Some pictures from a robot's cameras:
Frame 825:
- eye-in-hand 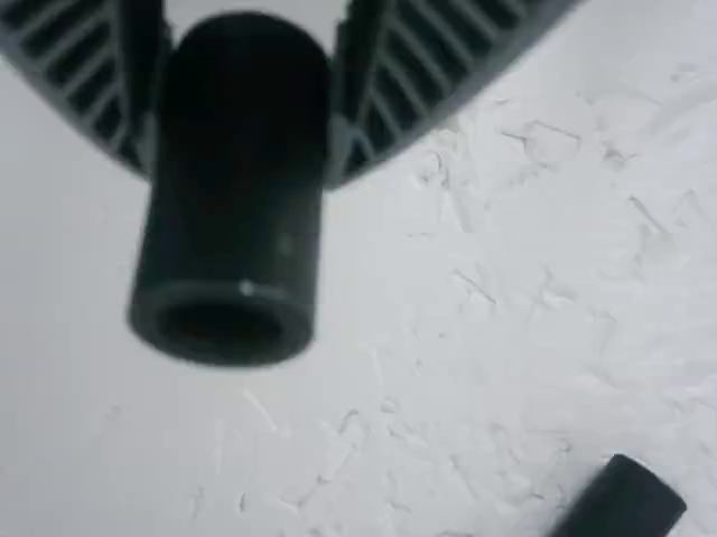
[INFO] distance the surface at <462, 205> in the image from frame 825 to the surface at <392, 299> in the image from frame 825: 54mm
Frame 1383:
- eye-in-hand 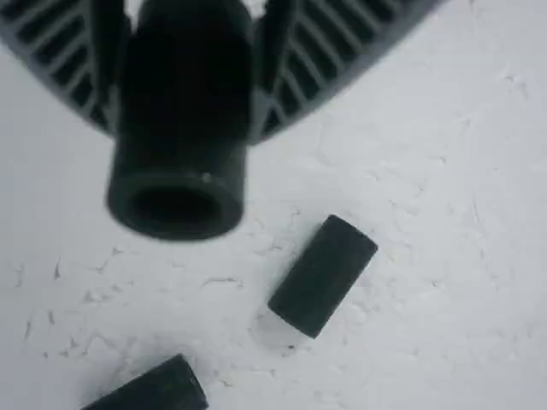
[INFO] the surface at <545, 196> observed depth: 204mm
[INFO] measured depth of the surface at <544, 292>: 200mm
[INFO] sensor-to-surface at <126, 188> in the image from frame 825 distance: 240mm
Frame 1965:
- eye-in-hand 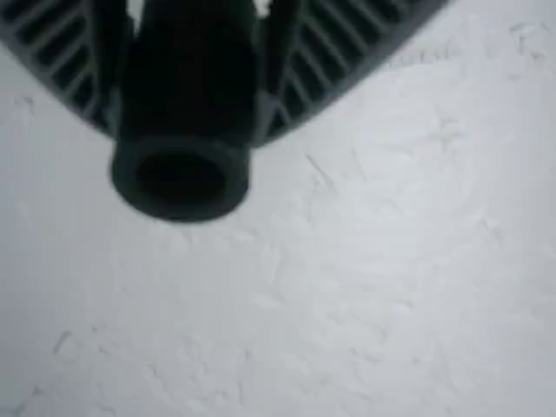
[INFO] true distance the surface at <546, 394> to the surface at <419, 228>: 105mm
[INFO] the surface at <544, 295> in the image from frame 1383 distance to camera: 200mm
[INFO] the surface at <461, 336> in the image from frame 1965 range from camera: 208mm
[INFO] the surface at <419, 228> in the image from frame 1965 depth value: 212mm
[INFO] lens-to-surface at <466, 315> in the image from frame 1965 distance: 208mm
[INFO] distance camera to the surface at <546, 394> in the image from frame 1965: 199mm
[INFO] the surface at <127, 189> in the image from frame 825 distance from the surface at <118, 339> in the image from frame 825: 72mm
